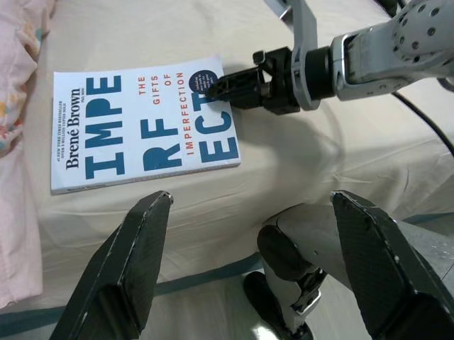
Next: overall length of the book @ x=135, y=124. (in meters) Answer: Roughly 0.200 m.
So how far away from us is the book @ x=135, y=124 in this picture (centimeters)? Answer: Roughly 32.9 cm.
